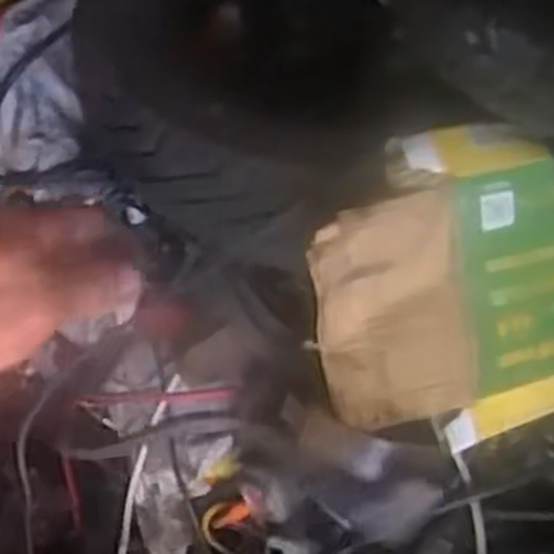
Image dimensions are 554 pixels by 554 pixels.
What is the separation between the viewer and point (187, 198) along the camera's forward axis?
1.795ft

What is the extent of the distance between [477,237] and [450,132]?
0.05m

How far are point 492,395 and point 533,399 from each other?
0.02m

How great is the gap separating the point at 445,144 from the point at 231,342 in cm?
19.5

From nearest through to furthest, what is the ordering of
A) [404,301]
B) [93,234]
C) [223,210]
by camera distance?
[93,234], [404,301], [223,210]

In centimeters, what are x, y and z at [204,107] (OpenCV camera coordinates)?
(-3.8, -8.9, 54.7)

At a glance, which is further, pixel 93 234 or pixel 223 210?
pixel 223 210

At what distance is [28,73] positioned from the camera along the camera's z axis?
27.88 inches

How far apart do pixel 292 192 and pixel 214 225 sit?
61mm

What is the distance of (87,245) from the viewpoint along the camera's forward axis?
0.44 m

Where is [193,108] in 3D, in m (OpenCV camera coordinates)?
(-0.044, -0.088, 0.548)

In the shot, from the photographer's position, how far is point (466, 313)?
0.49 meters

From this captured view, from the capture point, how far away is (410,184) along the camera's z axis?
18.77 inches

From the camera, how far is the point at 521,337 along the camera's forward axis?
19.55 inches

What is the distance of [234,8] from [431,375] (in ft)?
1.24

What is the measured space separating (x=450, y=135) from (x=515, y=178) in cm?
3.6

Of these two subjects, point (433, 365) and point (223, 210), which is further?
point (223, 210)

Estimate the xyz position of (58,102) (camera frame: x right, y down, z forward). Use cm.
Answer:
(-15.3, -12.1, 72.4)

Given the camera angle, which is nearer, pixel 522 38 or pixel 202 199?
pixel 522 38

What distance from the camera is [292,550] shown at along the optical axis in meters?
0.60

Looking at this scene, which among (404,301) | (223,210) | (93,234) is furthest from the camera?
(223,210)

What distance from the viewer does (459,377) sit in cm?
48.9

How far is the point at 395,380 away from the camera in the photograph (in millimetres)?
488
